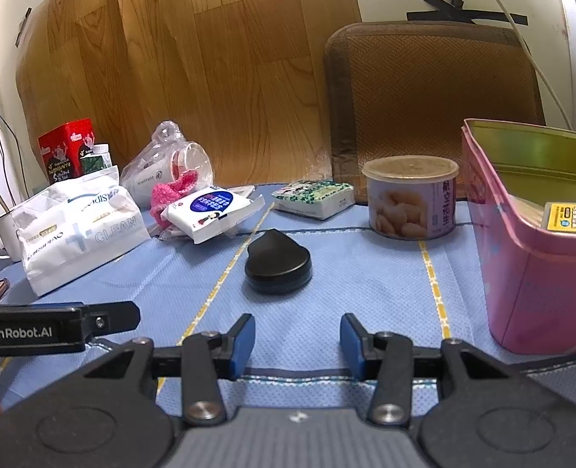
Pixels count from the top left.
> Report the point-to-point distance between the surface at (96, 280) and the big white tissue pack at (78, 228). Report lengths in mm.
65 millimetres.
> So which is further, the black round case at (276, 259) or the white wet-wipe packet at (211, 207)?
The white wet-wipe packet.
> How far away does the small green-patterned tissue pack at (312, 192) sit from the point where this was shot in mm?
329 millimetres.
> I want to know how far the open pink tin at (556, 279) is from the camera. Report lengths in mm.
104 millimetres.
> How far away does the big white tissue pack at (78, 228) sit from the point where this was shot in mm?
294 millimetres.
